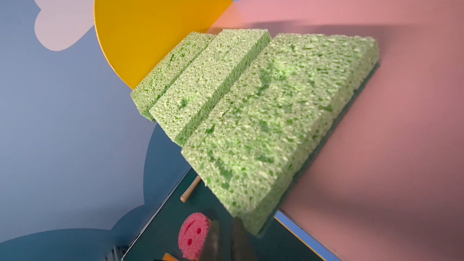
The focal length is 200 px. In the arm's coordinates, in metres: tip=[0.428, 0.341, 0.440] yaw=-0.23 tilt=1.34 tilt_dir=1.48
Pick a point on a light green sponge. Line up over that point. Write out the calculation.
Light green sponge: pixel (247, 150)
Spot straight below the gripper: (239, 242)
Offset right in the image ~ 0.019 m
Offset up in the image ~ 0.034 m
Image right, in the arm's axes = (cos(yaw), sin(yaw)) = (cos(-0.23), sin(-0.23)) = (0.974, -0.228)
Image up, in the arm's axes = (-sin(yaw), cos(yaw)) = (0.228, 0.974)
Move = offset right * image right + offset up * image up = 0.019 * (0.974, -0.228) + 0.034 * (0.228, 0.974) = (0.026, 0.029) m
Goal = tip + move = (0.428, 0.341) + (0.026, 0.029) = (0.454, 0.370) m
Length of the move = sqrt(0.026**2 + 0.029**2) = 0.039 m
Lined up already (within 0.02 m)? 0.039 >= 0.02, so no
